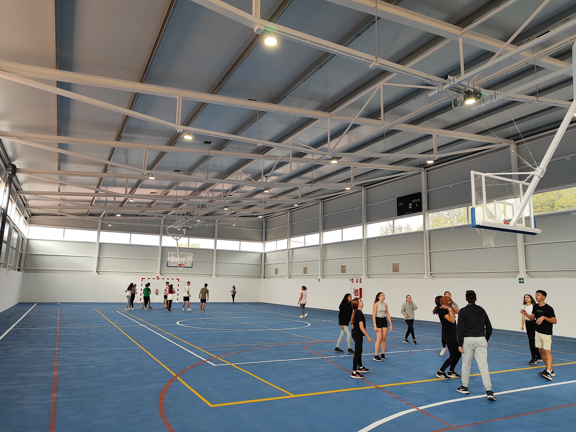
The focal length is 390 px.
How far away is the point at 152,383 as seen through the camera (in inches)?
341

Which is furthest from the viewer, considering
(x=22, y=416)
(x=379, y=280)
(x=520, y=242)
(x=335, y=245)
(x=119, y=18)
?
(x=335, y=245)

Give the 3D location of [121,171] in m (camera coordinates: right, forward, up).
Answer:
(-10.73, 25.08, 2.84)

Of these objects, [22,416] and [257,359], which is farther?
[257,359]

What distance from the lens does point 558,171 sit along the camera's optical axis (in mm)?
18703

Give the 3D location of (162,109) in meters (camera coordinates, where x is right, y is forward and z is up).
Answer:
(-5.10, 15.84, 4.32)

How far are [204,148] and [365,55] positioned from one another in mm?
13066

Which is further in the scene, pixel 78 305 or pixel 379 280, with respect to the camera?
pixel 78 305

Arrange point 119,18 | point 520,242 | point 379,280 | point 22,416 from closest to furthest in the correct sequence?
point 22,416 < point 119,18 < point 520,242 < point 379,280

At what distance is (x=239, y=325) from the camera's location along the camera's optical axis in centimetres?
2052

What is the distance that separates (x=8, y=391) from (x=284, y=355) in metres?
7.18

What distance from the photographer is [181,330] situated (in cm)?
1803

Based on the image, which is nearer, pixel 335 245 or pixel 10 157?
pixel 10 157

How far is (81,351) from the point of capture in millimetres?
12164

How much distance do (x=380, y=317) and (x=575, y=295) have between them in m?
11.6

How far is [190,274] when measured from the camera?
1625 inches

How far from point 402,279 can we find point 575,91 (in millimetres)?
17994

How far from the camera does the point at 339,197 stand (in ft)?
108

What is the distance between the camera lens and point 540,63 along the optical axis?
477 inches

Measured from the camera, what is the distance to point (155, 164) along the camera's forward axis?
23.6 m

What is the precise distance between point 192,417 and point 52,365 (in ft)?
19.2

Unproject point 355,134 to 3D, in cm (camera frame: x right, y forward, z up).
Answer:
(334, 1939, 407)

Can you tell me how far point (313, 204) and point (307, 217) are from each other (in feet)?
5.04
